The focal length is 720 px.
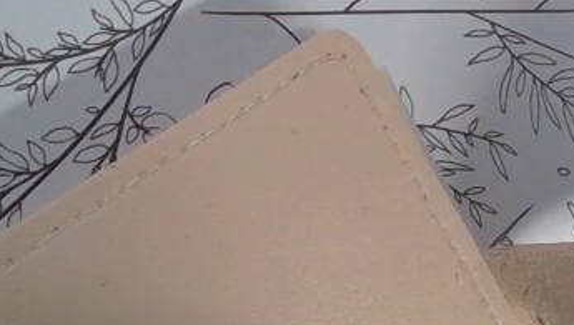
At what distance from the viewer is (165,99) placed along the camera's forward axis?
11.0cm

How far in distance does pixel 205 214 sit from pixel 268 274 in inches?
0.44

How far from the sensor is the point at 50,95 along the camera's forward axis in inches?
4.12

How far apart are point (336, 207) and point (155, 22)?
4.0 centimetres

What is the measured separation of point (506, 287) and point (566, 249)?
12mm

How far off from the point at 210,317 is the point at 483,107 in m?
0.068

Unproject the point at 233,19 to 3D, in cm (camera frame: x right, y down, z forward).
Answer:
(-0.8, -2.2, 11.5)

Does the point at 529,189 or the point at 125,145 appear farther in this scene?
the point at 529,189

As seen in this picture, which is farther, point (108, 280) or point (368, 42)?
point (368, 42)

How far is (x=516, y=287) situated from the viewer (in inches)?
4.49

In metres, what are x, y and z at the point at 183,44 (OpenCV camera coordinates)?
(-0.015, -0.018, 0.112)

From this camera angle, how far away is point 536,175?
133mm

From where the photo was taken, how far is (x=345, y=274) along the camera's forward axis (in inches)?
3.75

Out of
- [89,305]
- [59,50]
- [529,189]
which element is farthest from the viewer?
[529,189]

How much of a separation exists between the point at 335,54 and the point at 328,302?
0.033m

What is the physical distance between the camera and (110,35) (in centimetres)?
10.8

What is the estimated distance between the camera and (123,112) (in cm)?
10.8

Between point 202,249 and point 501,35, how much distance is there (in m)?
0.074

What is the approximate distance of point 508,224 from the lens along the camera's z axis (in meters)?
0.130

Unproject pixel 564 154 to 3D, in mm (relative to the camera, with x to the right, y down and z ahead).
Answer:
(53, -2, 136)

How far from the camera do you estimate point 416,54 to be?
0.414ft

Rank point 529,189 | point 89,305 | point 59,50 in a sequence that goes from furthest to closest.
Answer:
1. point 529,189
2. point 59,50
3. point 89,305

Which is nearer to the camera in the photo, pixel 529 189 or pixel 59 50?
pixel 59 50
